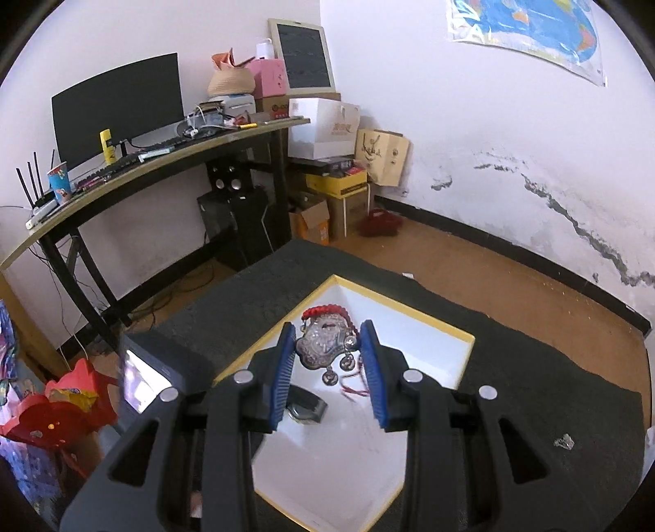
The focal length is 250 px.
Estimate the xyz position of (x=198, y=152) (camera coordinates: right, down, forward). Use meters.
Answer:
(-0.397, -0.356, 0.638)

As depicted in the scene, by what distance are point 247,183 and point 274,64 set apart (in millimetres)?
720

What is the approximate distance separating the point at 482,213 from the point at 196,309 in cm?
154.0

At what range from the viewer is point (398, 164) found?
1.43m

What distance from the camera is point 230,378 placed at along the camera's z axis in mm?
78

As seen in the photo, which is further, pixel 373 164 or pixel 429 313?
pixel 373 164

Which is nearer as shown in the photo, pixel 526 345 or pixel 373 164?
pixel 526 345

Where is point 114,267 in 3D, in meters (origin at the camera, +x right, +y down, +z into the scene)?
(-1.106, -0.003, 0.948)

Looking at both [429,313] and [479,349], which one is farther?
[429,313]

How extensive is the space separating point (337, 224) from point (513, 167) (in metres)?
1.10

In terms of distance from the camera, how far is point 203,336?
44.4cm

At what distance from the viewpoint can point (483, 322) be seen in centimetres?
43.8

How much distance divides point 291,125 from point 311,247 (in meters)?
0.51

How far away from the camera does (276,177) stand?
951mm

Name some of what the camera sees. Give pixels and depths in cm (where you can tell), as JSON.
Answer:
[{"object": "red cord", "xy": [325, 312]}, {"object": "white wall", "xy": [491, 143], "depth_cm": 105.7}, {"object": "floor", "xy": [511, 286], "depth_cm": 111.7}, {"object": "curved desk", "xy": [163, 163], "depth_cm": 54.5}, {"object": "black monitor", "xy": [119, 107]}, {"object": "map poster", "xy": [532, 29]}]

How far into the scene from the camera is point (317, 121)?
3.646 feet

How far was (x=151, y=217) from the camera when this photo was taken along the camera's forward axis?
3.368ft

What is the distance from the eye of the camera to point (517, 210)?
1.14 meters
